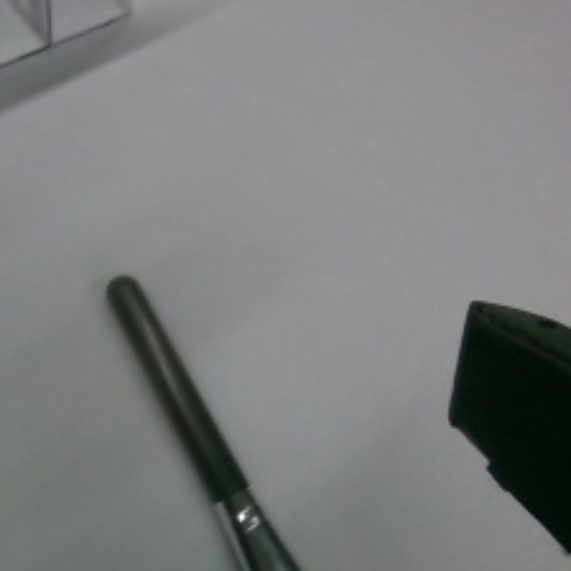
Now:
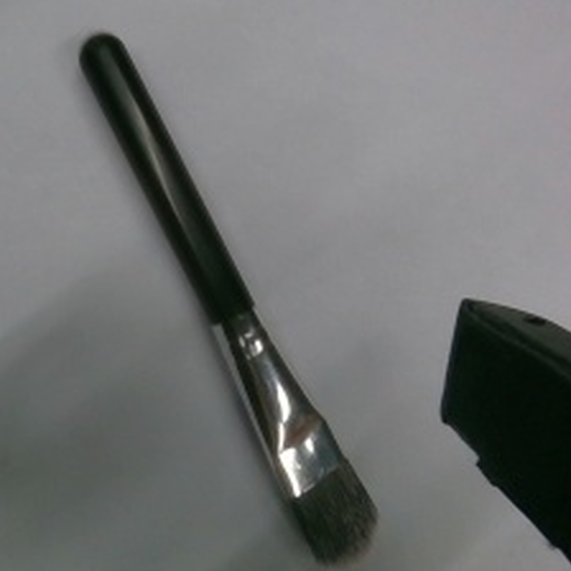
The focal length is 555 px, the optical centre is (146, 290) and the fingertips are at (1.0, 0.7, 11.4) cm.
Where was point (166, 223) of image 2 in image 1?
[173, 415]
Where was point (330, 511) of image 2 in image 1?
out of view
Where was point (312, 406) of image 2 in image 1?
out of view
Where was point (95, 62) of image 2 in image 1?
[118, 295]
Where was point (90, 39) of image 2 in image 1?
[115, 280]
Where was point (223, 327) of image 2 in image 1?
[224, 504]
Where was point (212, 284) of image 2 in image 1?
[213, 466]
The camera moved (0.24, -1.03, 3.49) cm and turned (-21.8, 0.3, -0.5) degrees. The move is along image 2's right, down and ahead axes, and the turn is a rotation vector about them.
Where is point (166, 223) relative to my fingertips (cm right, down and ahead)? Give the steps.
Same point in image 1: (173, 415)
Lens distortion: small, but the shift is too small to rely on once the turn is undone
Depth by eye ≈ 13.1 cm
Right of the camera = (x - centre x) · depth / focal length = (166 - 146) · 13.1 / 555 = 0.5 cm
Down from the camera = (y - centre y) · depth / focal length = (223 - 290) · 13.1 / 555 = -1.6 cm
From the fingertips = (right, down, depth) - fingertips = (0.5, -1.6, 13.1) - (1.0, 0.7, 11.4) = (-0.5, -2.3, 1.7) cm
Would the fingertips close on that exact spot? no
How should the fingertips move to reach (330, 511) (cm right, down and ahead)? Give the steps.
Same point in image 1: out of view, so can't triangulate
Depth by eye ≈ 13.6 cm
Right of the camera = (x - centre x) · depth / focal length = (330 - 146) · 13.6 / 555 = 4.5 cm
Down from the camera = (y - centre y) · depth / focal length = (511 - 290) · 13.6 / 555 = 5.4 cm
From the fingertips = (right, down, depth) - fingertips = (4.5, 5.4, 13.6) - (1.0, 0.7, 11.4) = (3.5, 4.7, 2.2) cm
Would the fingertips close on that exact spot? no
